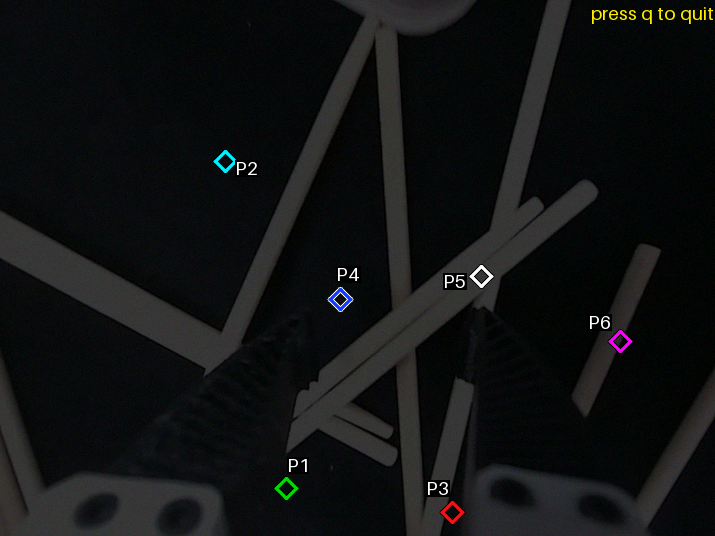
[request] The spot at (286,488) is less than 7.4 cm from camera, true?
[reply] No.
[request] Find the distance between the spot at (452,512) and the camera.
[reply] 14.9 cm.
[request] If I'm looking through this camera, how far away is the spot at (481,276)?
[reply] 13.8 cm.
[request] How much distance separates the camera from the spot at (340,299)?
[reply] 14.5 cm.
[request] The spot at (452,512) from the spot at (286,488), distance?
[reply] 4.9 cm.
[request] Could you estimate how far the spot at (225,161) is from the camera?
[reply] 14.2 cm.
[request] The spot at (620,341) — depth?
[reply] 14.1 cm.
